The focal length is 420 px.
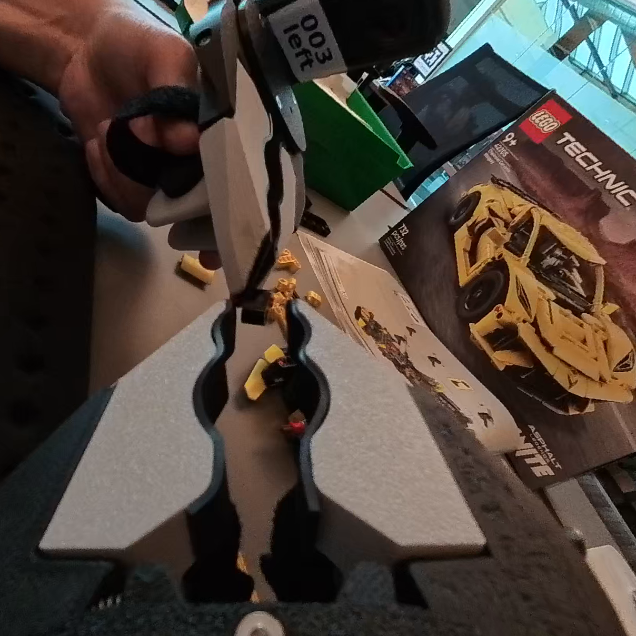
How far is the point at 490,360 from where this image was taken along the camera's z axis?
0.522 metres

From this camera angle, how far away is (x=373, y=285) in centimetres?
52.4

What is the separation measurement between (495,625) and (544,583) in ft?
0.035

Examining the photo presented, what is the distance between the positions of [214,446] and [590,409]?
478 mm

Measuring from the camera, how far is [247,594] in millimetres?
169

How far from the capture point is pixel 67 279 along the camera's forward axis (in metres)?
0.182

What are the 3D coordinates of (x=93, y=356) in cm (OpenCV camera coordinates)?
(-10.8, 1.9, 19.0)

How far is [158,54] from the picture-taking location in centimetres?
20.6

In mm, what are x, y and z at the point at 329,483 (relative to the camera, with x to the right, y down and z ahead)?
(2, 29, 72)

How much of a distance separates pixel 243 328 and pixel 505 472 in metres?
0.231

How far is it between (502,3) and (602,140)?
6351 millimetres

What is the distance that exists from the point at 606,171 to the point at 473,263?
152mm

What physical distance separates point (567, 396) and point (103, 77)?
49.0 centimetres

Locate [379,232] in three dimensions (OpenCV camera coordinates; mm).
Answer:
(92, -130, 700)

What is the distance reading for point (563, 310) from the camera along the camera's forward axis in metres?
0.488

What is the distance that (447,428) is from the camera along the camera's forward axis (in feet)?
0.284

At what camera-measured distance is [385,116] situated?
163.2cm

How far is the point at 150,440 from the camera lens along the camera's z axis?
0.076m
